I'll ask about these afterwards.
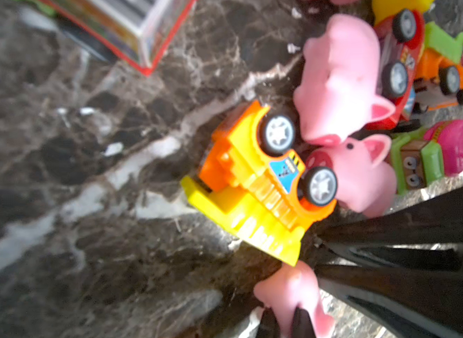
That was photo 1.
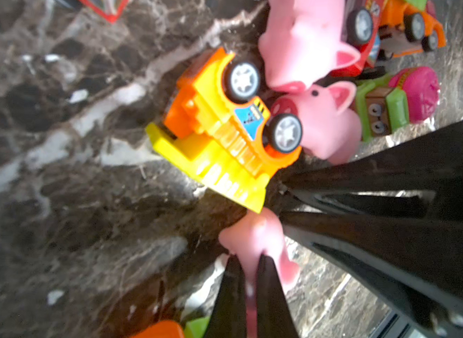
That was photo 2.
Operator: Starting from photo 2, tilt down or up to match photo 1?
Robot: up
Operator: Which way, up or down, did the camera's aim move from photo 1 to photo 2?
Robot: down
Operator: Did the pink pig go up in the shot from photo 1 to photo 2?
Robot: yes
